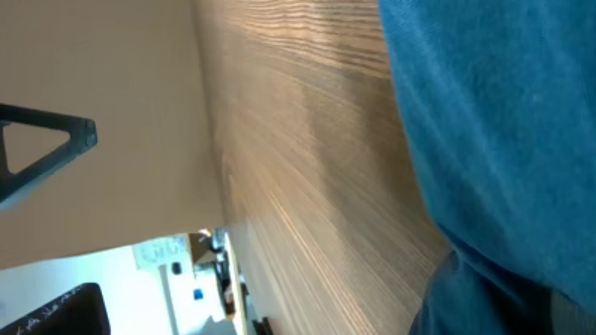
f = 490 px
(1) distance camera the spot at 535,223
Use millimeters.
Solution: 93 millimeters from the camera.
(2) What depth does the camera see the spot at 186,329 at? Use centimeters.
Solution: Depth: 272.2 centimeters.
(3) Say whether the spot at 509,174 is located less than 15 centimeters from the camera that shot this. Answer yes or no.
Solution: yes
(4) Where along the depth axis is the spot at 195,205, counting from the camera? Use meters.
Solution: 0.969 meters, roughly.
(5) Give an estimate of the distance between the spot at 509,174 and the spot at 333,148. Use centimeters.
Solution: Just about 15.5 centimeters.
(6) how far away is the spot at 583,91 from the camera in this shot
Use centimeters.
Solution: 7.7 centimeters.
